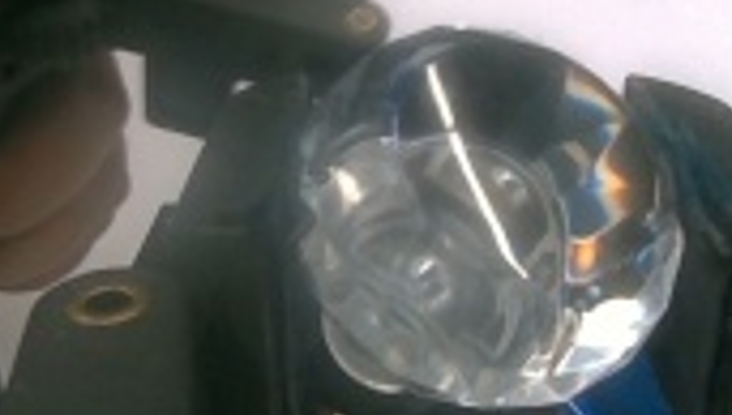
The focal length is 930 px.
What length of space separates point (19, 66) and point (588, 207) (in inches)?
4.22

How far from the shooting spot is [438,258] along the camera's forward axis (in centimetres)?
8.6

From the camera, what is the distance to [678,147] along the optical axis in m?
0.090

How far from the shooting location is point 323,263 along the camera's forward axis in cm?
8.8

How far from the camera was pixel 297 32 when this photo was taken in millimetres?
151

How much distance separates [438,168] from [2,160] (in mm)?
112

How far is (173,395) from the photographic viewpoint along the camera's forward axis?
0.063 meters

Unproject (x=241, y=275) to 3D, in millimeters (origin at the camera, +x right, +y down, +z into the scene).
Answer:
(-10, 6, 78)

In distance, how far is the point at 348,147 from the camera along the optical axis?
91 mm

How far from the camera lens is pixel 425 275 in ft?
0.282

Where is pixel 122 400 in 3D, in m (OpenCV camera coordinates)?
(-0.016, 0.013, 0.063)

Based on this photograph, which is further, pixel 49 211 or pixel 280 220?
pixel 49 211

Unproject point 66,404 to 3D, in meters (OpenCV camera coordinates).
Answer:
(-0.019, 0.013, 0.062)

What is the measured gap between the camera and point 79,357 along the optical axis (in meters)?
0.067

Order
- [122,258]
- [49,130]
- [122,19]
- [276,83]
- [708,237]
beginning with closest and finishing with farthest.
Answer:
[708,237] → [276,83] → [122,19] → [49,130] → [122,258]

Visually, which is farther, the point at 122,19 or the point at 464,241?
the point at 122,19

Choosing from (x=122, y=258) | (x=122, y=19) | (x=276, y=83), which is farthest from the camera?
(x=122, y=258)

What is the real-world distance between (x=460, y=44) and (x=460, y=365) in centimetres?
3.2

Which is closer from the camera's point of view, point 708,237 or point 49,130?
point 708,237

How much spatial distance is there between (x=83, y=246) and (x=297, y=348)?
0.123 m

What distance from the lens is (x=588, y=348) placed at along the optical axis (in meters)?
0.084
